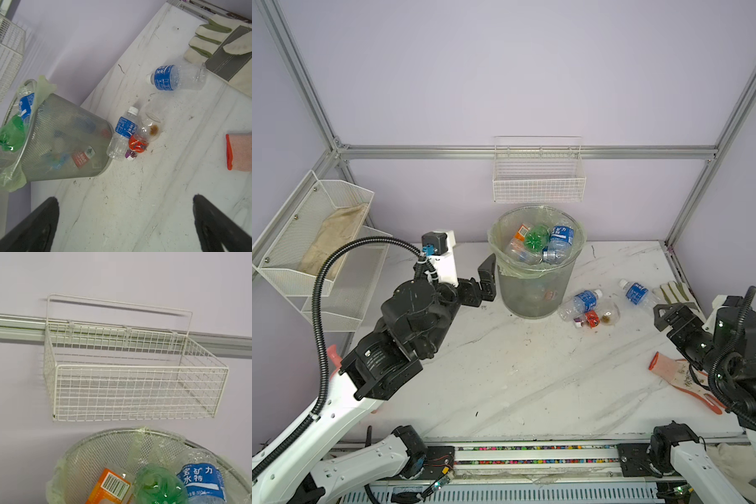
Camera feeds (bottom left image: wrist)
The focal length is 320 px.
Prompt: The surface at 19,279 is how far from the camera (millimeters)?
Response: 515 millimeters

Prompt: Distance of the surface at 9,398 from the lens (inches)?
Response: 22.9 inches

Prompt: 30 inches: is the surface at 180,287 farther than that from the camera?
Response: no

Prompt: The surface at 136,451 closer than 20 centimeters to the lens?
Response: no

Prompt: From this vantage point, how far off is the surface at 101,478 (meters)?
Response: 0.458 meters

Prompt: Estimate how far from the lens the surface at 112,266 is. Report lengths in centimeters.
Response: 55.1 centimeters

